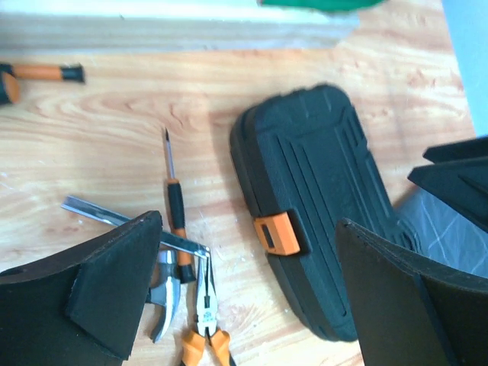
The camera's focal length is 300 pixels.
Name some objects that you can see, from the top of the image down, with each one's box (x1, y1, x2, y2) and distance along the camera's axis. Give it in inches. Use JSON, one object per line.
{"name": "orange black handled tool", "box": [0, 63, 85, 83], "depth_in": 9.6}
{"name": "black tool case", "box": [230, 85, 410, 341], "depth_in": 10.8}
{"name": "orange black handled tool", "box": [165, 130, 196, 284], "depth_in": 10.6}
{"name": "silver metal tool", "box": [61, 196, 210, 258], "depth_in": 9.3}
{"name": "silver metal tool", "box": [146, 249, 181, 343], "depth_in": 9.7}
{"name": "orange pliers", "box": [180, 255, 236, 366], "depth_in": 9.7}

